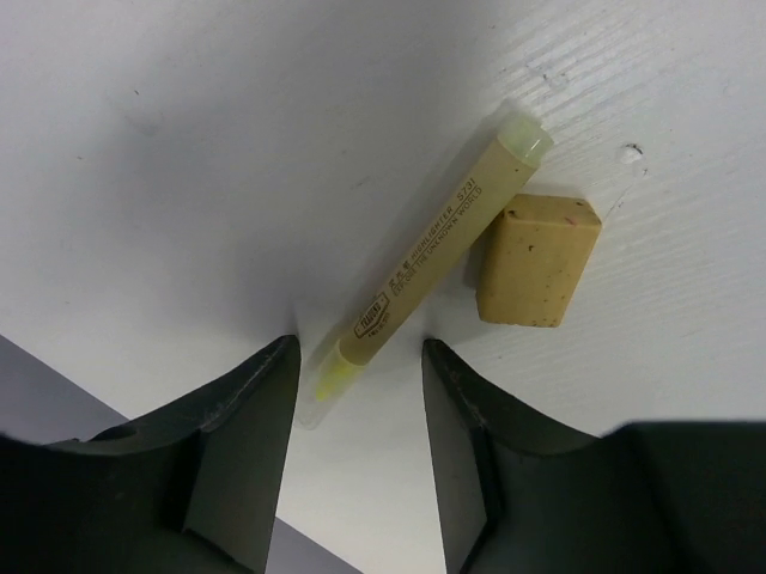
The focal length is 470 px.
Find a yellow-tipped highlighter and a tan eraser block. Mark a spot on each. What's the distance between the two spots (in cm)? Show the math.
Yellow-tipped highlighter: at (511, 158), depth ≈ 10.0 cm
Tan eraser block: at (543, 236), depth ≈ 10.8 cm
Gap in the image plane ≈ 1.9 cm
Depth gap = 10.8 - 10.0 = 0.8 cm
Distance = √(gap in the image plane² + depth gap²) = √(1.9² + 0.8²) = 2.1 cm
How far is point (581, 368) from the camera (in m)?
0.15
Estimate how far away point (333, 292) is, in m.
0.14
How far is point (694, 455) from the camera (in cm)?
3.3
